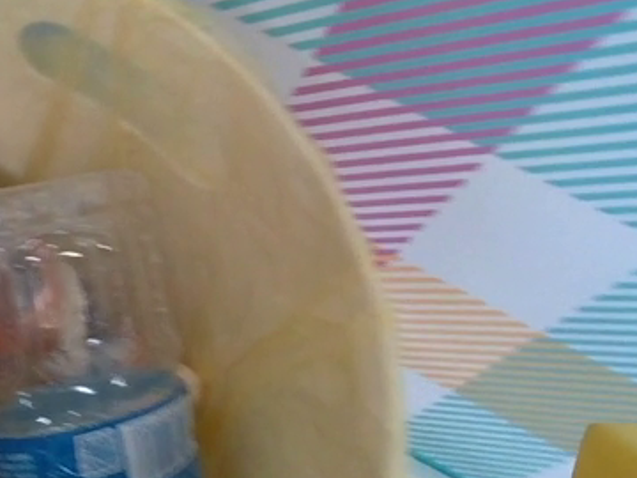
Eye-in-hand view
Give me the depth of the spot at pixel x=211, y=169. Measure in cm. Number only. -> 23.7
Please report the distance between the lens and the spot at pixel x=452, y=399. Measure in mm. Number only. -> 457
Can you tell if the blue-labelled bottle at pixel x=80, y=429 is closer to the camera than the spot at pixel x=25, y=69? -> yes
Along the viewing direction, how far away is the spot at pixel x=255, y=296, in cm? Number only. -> 22.7
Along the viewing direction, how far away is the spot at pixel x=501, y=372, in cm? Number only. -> 42.1
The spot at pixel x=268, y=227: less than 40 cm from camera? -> yes
